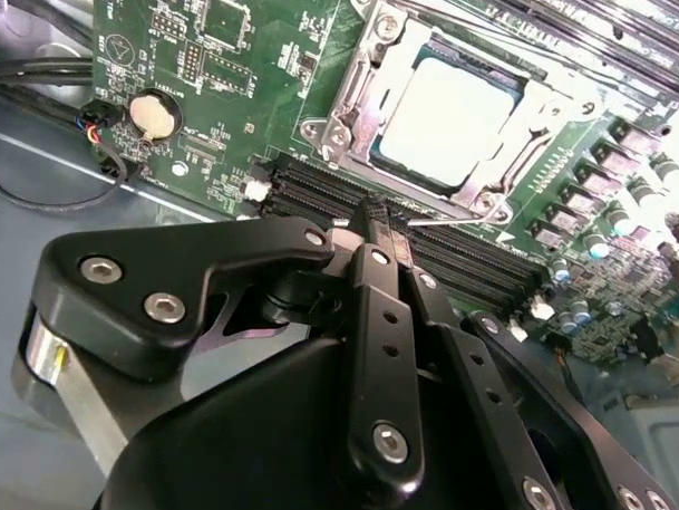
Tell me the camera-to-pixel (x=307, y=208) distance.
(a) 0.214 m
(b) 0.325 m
(a)
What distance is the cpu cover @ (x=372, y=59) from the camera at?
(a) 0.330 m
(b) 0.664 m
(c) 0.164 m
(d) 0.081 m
(c)
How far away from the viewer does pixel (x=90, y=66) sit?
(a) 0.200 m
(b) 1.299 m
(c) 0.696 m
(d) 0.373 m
(a)
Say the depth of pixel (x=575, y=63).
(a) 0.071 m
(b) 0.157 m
(b)
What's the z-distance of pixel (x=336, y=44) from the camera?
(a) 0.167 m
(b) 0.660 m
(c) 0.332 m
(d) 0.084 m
(a)
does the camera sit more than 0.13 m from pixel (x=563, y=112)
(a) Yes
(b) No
(a)
